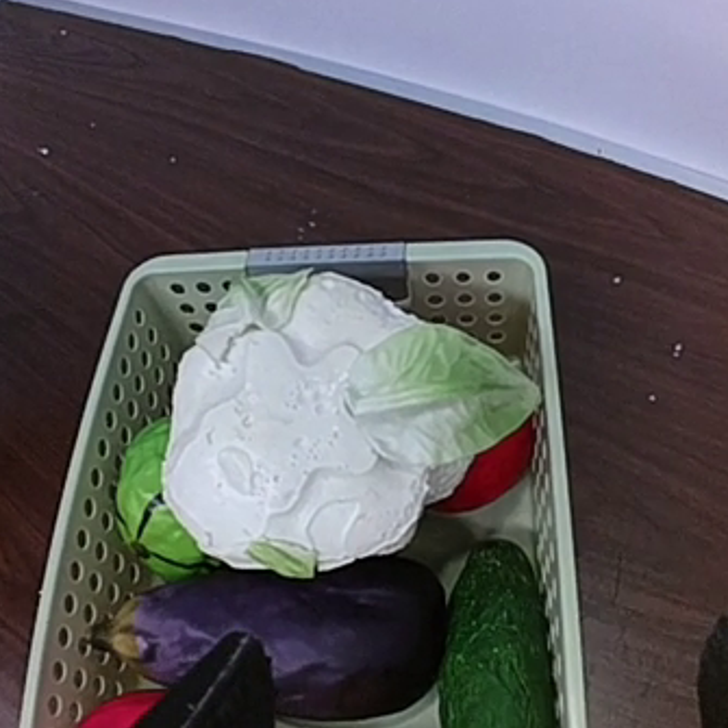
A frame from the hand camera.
After exchanging the two side halves of this picture, would the right half contain the cucumber at (496, 668)?
Answer: No.
Suppose the purple eggplant at (353, 635) is centered in the frame; which way should the camera turn to center the cucumber at (496, 668) instead, left or right?
Answer: Right.
If a tag for the gripper must sit beside it facing away from the purple eggplant at (353, 635), should it go on the gripper's right or left side?
Answer: Right.
